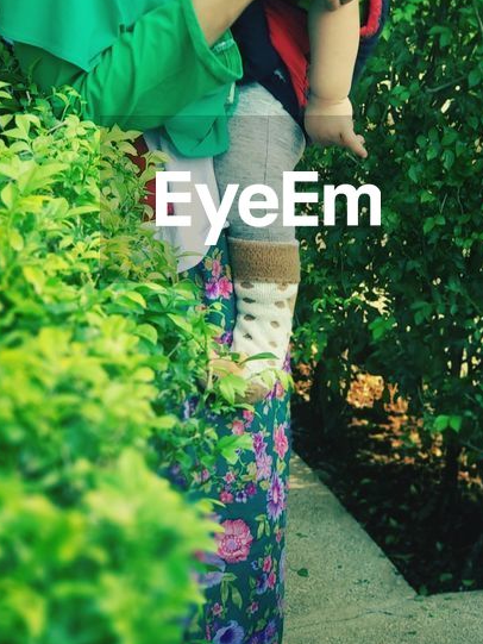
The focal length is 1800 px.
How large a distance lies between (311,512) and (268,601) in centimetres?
176

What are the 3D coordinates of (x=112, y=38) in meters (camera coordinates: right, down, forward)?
(-0.17, -0.38, 2.38)

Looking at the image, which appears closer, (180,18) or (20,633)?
(20,633)

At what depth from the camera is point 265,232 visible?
8.72 ft

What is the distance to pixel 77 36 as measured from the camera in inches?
92.0

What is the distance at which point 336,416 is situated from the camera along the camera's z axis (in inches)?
198

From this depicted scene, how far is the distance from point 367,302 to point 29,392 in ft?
9.74

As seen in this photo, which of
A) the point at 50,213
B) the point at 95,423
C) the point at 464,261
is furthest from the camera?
the point at 464,261

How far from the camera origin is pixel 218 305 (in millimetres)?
2607

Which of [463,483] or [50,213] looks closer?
[50,213]

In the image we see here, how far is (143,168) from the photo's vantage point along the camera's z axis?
8.29 feet

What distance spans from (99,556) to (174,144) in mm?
1174

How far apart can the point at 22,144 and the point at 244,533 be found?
0.79 meters

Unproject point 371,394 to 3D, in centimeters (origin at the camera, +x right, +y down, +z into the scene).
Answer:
(39, 22, 539)

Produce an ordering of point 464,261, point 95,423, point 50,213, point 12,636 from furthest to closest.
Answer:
point 464,261, point 50,213, point 95,423, point 12,636

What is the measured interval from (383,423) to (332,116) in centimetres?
281

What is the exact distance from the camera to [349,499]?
16.5 feet

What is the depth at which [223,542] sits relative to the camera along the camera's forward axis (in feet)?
9.04

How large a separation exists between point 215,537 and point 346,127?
66cm

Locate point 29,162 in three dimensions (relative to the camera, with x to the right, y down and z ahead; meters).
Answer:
(-0.26, -0.20, 2.21)

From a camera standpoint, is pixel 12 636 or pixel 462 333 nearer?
pixel 12 636

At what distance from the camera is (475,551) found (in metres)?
4.67

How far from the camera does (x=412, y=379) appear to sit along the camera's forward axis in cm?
456
